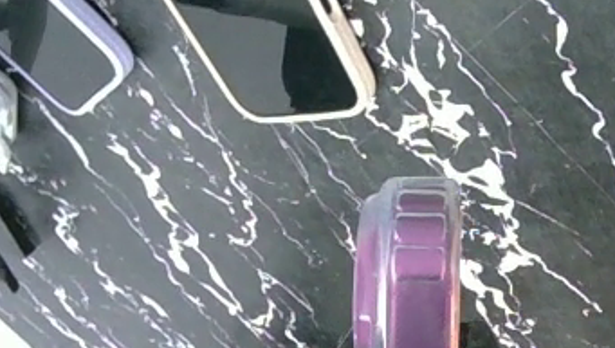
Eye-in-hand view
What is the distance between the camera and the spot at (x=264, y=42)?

32.9 cm, roughly.

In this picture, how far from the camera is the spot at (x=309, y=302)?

48.2 cm from the camera.

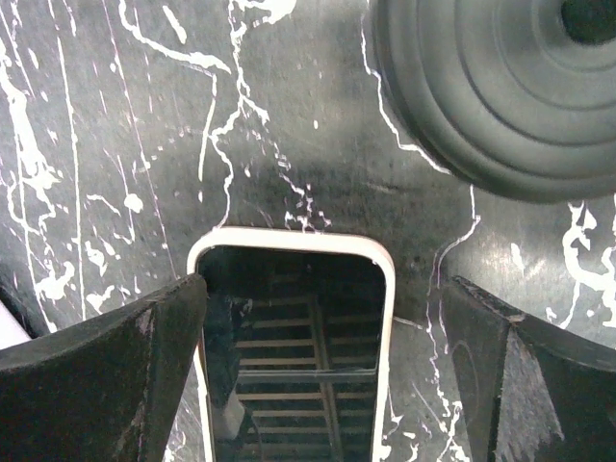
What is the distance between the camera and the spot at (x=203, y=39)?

13.9 cm, roughly.

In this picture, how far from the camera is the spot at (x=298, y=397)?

17.2 cm from the camera.

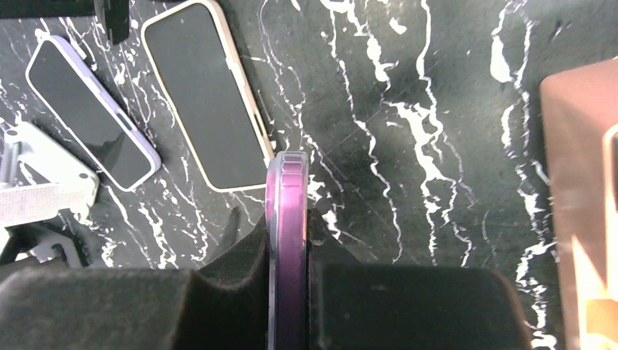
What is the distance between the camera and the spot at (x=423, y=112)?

21.5 cm, roughly.

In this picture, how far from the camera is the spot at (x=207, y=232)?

34.9 cm from the camera.

